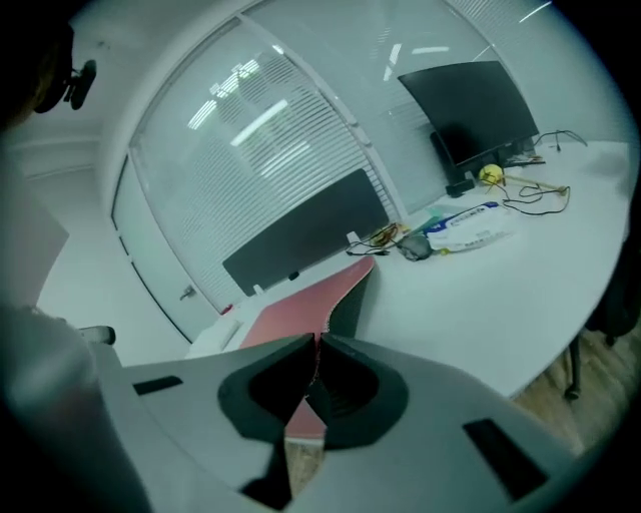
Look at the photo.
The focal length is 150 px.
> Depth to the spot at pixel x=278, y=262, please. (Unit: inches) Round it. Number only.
26
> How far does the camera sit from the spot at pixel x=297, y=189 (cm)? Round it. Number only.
58
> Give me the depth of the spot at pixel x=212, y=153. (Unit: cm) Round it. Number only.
54
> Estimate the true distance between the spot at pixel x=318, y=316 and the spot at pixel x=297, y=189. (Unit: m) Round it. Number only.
0.49
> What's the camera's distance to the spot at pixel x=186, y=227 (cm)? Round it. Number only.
70
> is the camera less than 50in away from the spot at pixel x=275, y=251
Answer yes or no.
Yes
